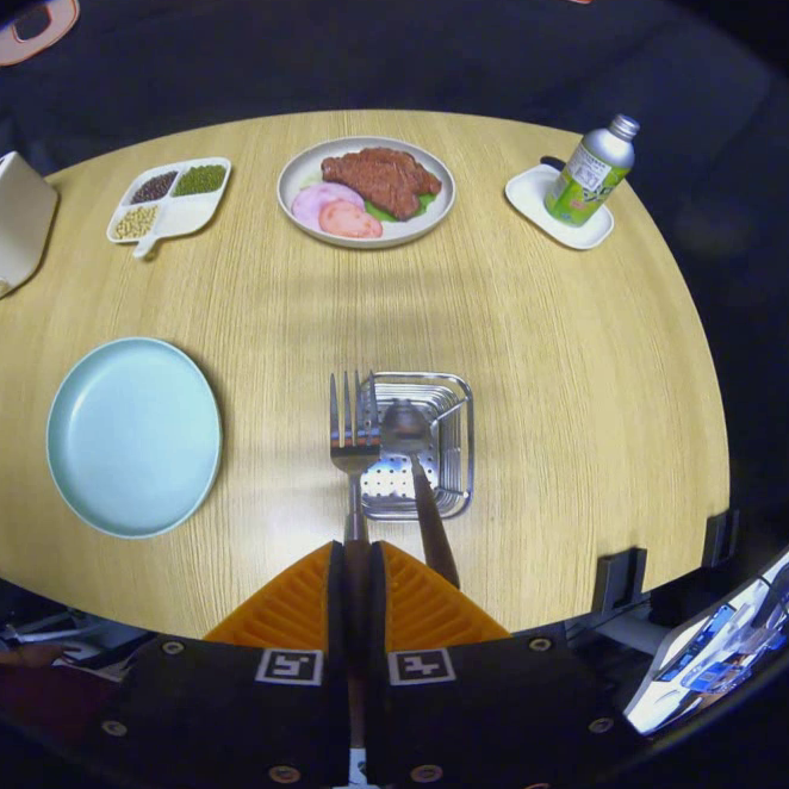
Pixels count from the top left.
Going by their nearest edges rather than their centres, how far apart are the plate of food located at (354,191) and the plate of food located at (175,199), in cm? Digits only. 7.1
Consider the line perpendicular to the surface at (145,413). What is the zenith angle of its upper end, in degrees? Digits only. 3
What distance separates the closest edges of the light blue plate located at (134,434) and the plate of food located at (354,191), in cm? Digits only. 19.3
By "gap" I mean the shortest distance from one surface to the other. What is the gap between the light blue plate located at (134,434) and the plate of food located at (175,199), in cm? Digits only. 11.4
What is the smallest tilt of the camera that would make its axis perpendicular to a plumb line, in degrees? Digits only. 76
